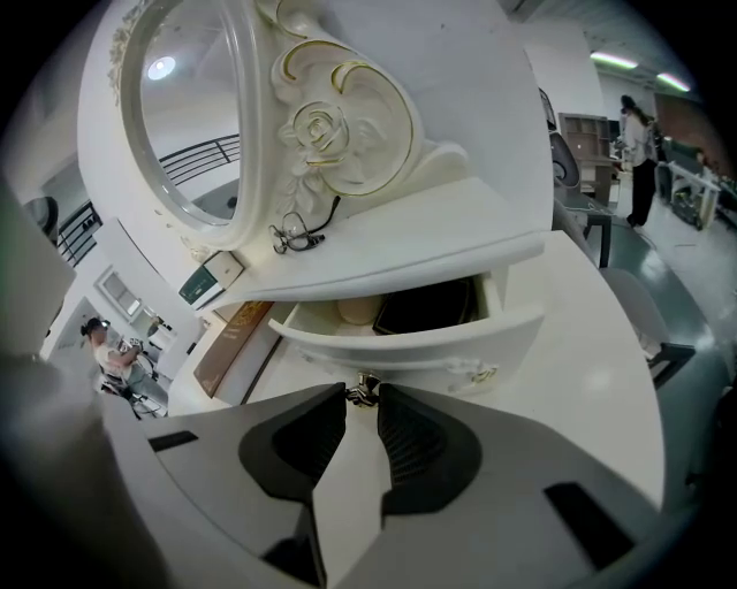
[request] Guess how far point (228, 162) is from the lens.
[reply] Estimated at 8.4 in.
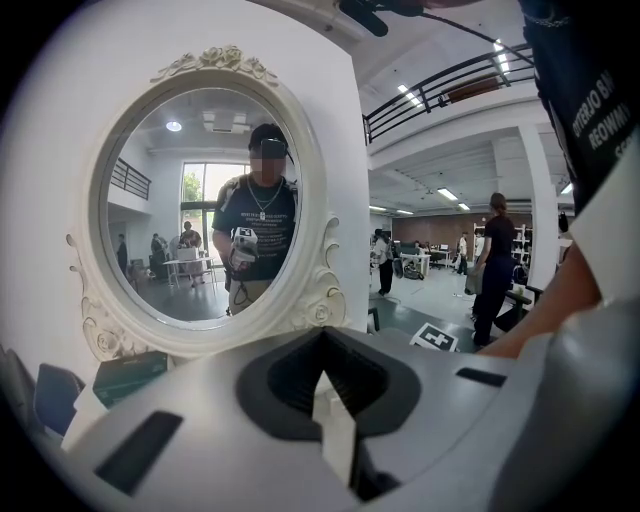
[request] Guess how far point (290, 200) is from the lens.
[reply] Estimated at 12.5 in.
